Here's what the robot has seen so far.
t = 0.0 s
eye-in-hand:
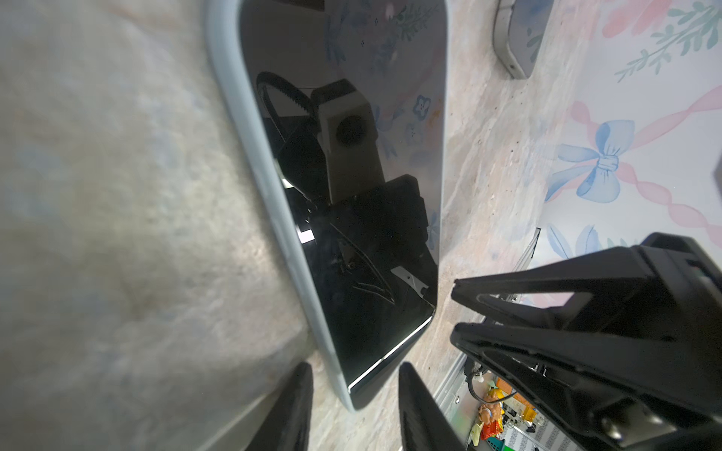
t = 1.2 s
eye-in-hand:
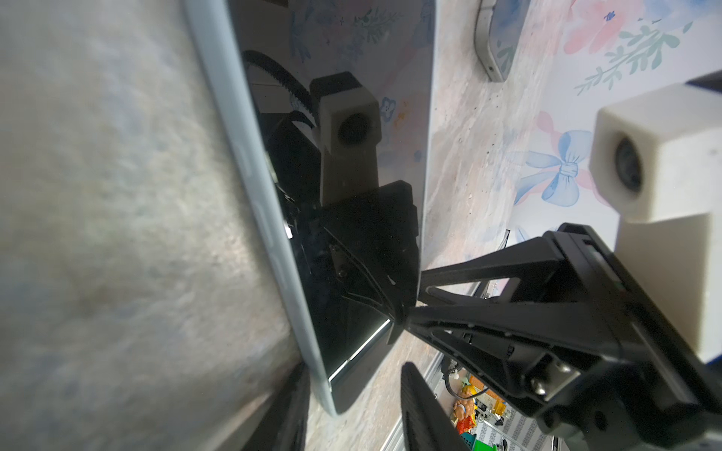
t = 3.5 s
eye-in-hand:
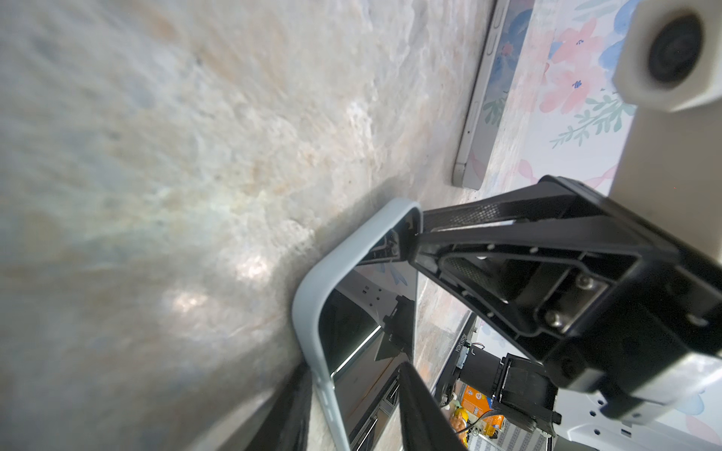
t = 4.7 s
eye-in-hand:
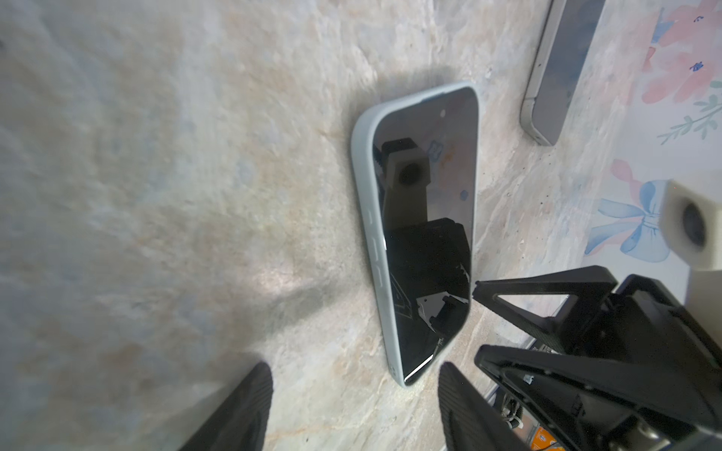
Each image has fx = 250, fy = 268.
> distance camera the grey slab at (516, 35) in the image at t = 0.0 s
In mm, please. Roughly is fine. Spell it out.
One hundred thirty-nine millimetres
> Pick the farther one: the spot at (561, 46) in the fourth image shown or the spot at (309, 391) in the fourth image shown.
The spot at (561, 46) in the fourth image shown
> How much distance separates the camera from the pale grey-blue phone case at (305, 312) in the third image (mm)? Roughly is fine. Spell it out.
Seventy-seven millimetres
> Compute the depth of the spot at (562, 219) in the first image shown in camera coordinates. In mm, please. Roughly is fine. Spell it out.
Five hundred forty-eight millimetres
